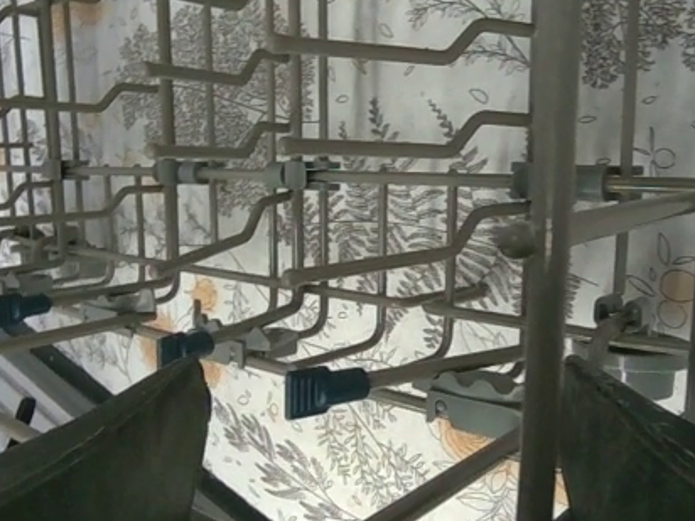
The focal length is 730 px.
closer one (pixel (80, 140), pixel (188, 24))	pixel (188, 24)
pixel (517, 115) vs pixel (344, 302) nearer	pixel (517, 115)
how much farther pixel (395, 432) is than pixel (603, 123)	7.7 centimeters
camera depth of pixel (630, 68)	23.4 centimeters
